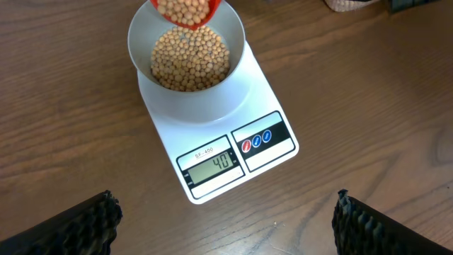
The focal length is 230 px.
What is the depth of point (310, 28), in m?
0.347
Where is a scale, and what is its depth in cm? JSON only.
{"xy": [228, 139], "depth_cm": 28.3}
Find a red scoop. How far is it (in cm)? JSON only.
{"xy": [195, 25], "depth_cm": 19.8}
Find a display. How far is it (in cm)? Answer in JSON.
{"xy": [219, 163], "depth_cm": 28.0}
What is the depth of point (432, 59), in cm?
35.4
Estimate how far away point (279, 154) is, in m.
0.291
